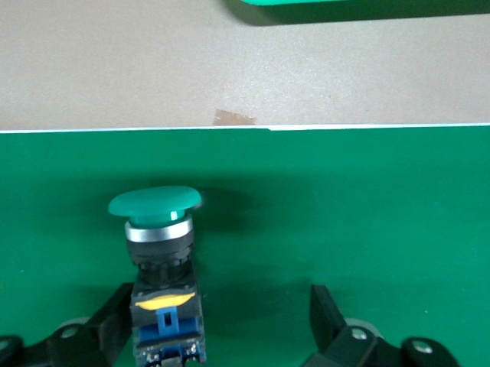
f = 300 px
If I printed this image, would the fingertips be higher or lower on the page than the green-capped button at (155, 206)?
lower
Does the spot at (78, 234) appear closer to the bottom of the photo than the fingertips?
no
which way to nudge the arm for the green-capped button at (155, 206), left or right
left
